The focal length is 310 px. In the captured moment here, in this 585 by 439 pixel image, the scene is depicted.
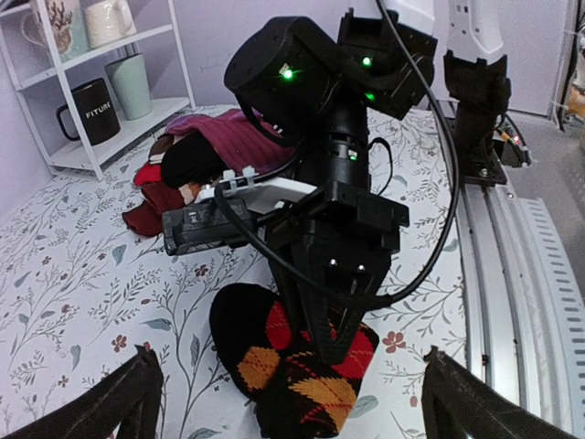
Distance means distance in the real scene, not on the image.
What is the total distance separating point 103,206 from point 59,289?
0.156 metres

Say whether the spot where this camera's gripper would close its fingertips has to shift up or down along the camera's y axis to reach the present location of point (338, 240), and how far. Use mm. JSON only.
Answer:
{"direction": "up", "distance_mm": 36}

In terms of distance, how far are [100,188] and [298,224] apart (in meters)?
0.409

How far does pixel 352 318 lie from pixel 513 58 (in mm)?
631

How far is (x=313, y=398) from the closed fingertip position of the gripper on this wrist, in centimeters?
7.1

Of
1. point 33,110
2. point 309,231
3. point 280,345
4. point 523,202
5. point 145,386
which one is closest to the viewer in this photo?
point 145,386

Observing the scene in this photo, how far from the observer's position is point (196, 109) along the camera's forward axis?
26.57 inches

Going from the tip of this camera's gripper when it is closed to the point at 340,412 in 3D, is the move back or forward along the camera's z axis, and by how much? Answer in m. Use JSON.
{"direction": "forward", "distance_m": 0.055}

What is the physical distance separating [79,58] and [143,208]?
0.278 meters

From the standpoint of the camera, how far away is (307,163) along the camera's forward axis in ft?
0.721

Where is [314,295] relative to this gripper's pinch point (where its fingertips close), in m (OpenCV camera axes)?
(0.014, -0.005, 0.084)

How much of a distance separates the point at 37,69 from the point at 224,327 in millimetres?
631

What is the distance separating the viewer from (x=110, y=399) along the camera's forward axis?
0.062 m

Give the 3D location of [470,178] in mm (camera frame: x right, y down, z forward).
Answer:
(226, -45, 345)

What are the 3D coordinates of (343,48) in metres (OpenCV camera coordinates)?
(0.043, -0.133, 0.223)

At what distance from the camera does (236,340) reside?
200 mm

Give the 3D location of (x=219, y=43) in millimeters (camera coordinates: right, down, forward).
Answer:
(-162, -398, 637)

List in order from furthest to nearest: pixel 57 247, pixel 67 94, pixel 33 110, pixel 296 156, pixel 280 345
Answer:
1. pixel 33 110
2. pixel 67 94
3. pixel 57 247
4. pixel 296 156
5. pixel 280 345

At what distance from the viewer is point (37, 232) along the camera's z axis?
0.374m

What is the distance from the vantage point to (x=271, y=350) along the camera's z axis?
7.88 inches

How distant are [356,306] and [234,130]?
0.967 feet

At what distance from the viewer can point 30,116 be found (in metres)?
0.459

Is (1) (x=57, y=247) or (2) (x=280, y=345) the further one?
(1) (x=57, y=247)

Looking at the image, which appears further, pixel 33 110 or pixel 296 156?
pixel 33 110

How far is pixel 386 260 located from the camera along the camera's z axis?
197 mm

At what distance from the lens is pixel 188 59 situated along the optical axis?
68.5cm

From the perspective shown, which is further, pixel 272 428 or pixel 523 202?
pixel 523 202
